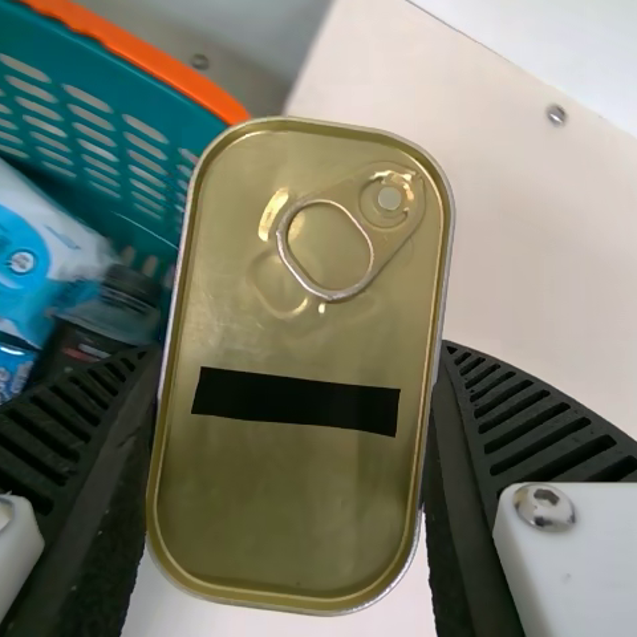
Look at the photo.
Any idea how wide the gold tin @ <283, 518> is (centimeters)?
Roughly 5.8 centimeters.
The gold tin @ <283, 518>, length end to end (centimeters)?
Roughly 10.6 centimeters.
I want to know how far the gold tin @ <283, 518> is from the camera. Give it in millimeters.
Roughly 109 millimeters.
